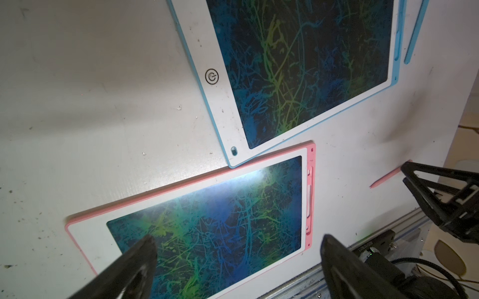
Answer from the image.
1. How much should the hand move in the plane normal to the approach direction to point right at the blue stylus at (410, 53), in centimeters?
right: 26.2 centimeters / up: 9.5 centimeters
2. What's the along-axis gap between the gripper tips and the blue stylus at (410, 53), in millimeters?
227 millimeters
